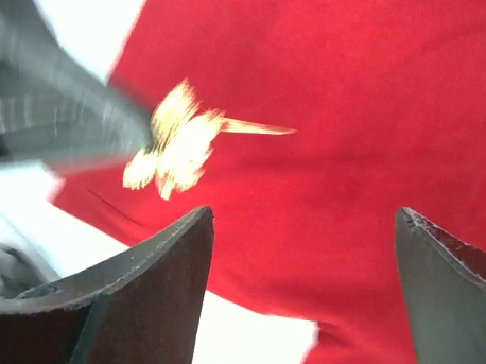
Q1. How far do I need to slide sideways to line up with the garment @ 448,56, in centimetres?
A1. Right: 10.9 centimetres.

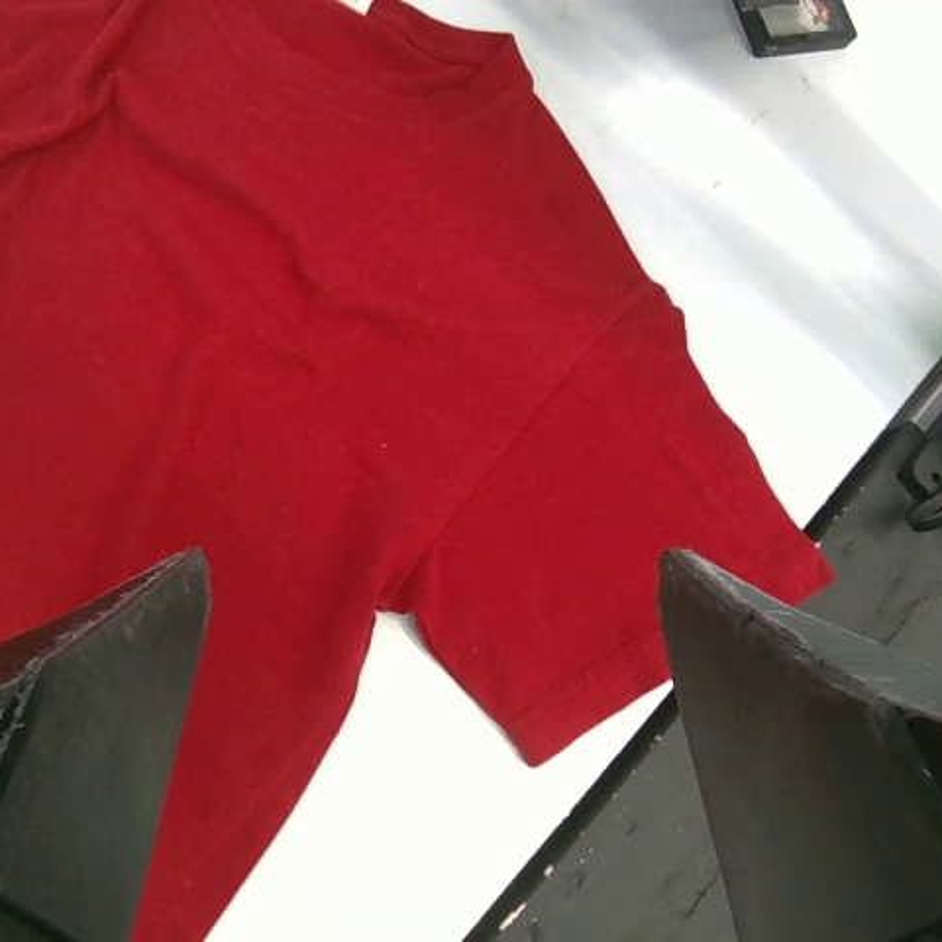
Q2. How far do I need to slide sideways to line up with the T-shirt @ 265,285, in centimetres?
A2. Left: 8.3 centimetres.

